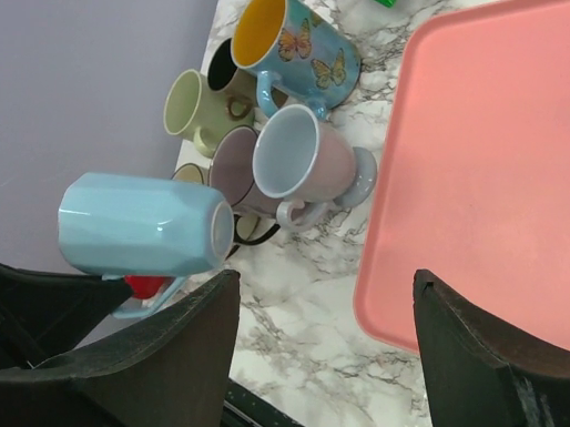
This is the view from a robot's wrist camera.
Query: If the image is turned a quarter turn counterclockwise, does the light blue mug located at 122,224 end up higher or lower than the butterfly mug located at 294,52?
Result: lower
Query: From the camera's view, which side of the light blue mug located at 122,224 should you push, right or left, to slide it away from the butterfly mug located at 294,52?
Result: right
